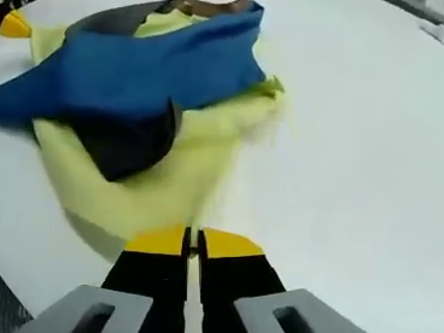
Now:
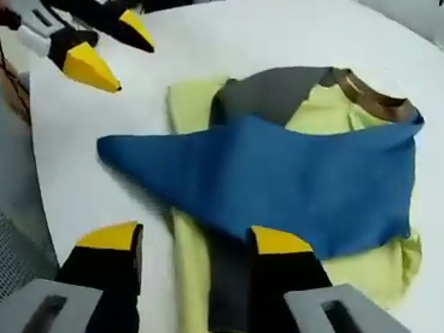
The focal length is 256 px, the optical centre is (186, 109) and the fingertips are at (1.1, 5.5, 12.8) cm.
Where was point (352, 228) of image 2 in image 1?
[203, 84]
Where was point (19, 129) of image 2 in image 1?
out of view
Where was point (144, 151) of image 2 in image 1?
[11, 92]
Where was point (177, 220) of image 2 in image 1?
[39, 128]
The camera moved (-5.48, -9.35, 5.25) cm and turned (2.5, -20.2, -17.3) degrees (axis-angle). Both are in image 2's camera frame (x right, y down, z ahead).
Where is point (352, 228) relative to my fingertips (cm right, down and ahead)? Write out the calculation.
In image 1: (203, 84)
Lens distortion: too large to triangulate
Estimated depth ~ 16.6 cm
Right of the camera ~ 14.2 cm
Down from the camera ~ 10.1 cm
Offset = (right, down, depth) - fingertips = (14.2, 10.1, 16.6) - (1.1, 5.5, 12.8) = (13.1, 4.6, 3.8) cm
Between the fingers? no
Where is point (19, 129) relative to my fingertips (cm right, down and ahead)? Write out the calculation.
In image 1: out of view, so can't triangulate
Estimated depth ~ 26.8 cm
Right of the camera ~ -20.6 cm
Down from the camera ~ 2.5 cm
Offset = (right, down, depth) - fingertips = (-20.6, 2.5, 26.8) - (1.1, 5.5, 12.8) = (-21.7, -3.0, 14.0) cm
Between the fingers? no
